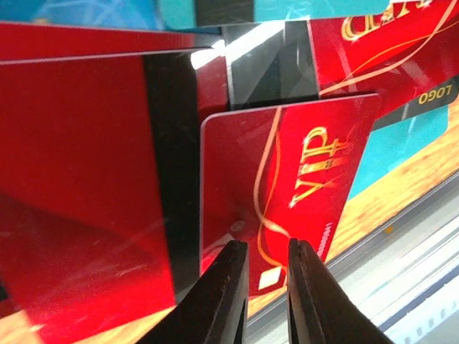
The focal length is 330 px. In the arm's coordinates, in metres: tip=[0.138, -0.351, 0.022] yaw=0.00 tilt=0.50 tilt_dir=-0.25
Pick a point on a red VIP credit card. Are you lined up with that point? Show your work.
Red VIP credit card: at (280, 164)
Going straight down, the gripper lands at: (252, 233)
Gap right in the image ≈ 0.008 m
Gap up in the image ≈ 0.024 m
Image right, in the arm's axes = (cos(yaw), sin(yaw)) = (cos(0.00), sin(0.00)) = (1.000, 0.000)
Image up, in the arm's axes = (-sin(yaw), cos(yaw)) = (0.000, 1.000)
Move = gap right × image right + gap up × image up = 0.008 × (1.000, 0.000) + 0.024 × (0.000, 1.000) = (0.008, 0.024) m
New position = tip + move = (0.138, -0.351) + (0.008, 0.024) = (0.146, -0.327) m
Distance to move = √(0.008² + 0.024²) = 0.025 m
Lined up (within 0.02 m)? 0.025 ≥ 0.02, so no
